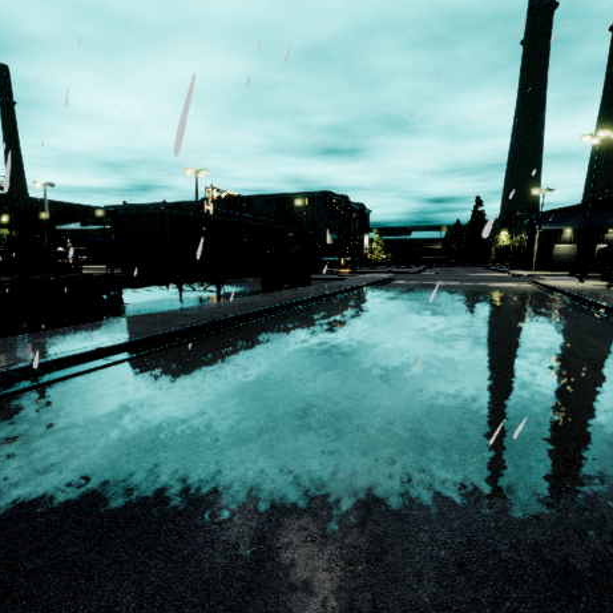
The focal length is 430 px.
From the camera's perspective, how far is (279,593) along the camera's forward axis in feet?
7.92

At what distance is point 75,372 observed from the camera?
23.1ft

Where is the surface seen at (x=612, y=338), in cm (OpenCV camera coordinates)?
(786, 89, 1114)

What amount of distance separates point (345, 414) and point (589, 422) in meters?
3.04

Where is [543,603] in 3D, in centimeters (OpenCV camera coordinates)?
(140, 177, 239)

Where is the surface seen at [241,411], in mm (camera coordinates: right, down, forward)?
(-868, 1416, 5506)

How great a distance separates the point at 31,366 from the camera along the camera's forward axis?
6699 mm

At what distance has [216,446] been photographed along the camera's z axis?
4446 mm

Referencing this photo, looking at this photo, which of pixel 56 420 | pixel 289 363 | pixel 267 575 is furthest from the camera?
pixel 289 363

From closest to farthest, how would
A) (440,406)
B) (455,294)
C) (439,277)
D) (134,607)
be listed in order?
1. (134,607)
2. (440,406)
3. (455,294)
4. (439,277)

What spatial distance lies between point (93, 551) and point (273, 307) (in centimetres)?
1270

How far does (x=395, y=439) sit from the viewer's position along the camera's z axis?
4.69 m

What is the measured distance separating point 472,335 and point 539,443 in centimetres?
698

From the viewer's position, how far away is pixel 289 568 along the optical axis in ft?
8.63

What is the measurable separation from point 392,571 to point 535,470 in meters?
2.17

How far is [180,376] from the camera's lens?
7.12 m

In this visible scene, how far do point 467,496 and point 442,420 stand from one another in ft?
5.83

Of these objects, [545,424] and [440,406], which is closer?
[545,424]

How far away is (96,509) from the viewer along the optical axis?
3237 mm

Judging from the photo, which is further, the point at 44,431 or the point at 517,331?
the point at 517,331

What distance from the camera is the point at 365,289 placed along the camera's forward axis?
1075 inches

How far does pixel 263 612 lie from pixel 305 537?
0.71 metres

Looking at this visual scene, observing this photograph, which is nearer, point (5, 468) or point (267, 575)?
point (267, 575)
